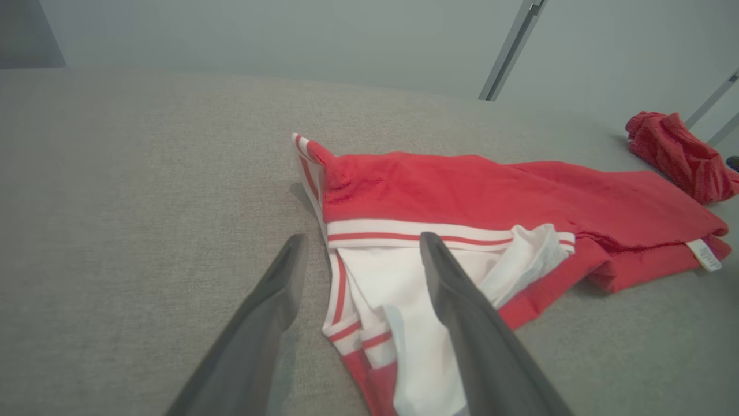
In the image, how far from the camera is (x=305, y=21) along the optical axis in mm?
578

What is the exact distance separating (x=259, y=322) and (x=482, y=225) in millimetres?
164

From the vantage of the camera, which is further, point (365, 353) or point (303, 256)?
point (365, 353)

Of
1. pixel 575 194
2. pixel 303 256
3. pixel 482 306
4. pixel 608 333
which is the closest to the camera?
pixel 482 306

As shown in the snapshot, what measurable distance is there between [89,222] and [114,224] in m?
0.01

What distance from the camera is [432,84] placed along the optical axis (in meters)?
0.74

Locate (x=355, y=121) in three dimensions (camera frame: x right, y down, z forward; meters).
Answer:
(-0.014, -0.103, 0.297)

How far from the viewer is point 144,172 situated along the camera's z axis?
0.631 feet

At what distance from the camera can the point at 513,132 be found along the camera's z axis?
36.3 centimetres

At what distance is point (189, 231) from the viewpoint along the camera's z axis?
6.63 inches

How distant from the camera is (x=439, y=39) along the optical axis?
26.05 inches

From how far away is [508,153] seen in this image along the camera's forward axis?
31.3 centimetres

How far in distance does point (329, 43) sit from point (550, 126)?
481 mm

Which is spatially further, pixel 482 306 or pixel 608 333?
pixel 608 333

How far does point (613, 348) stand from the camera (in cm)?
18.2

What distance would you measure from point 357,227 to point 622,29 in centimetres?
104.8

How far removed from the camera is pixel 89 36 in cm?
50.8

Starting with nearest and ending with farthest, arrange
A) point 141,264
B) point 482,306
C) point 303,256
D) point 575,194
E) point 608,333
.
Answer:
point 482,306 < point 303,256 < point 141,264 < point 608,333 < point 575,194

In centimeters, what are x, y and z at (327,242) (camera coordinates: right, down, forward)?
(-2.6, 1.4, 17.5)

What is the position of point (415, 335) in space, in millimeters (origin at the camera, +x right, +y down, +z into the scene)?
(22, 55, 134)

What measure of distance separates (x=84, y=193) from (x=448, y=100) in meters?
0.41

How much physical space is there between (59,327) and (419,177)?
8.26 inches

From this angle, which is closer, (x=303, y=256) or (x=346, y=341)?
(x=303, y=256)
